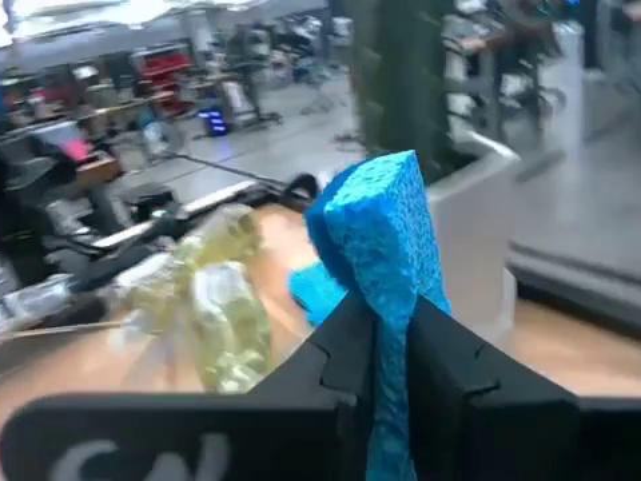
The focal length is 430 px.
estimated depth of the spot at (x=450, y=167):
0.30 m
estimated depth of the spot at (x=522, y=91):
3.04 m
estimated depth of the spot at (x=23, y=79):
3.54 m
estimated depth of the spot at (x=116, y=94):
3.81 m
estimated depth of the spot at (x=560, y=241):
1.91 m
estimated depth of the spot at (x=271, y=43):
4.24 m
